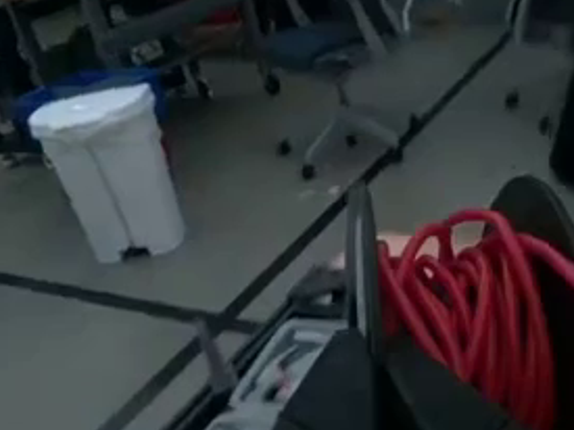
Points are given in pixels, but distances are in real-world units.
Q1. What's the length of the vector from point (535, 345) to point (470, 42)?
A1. roughly 441 centimeters

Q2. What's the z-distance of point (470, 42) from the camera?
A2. 424 centimeters or so.

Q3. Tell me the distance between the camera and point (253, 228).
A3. Close to 272 centimeters.

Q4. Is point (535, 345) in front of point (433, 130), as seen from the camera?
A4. Yep.

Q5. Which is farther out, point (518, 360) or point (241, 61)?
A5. Point (241, 61) sits farther back.

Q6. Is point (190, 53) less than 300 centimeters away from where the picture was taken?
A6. Nope.

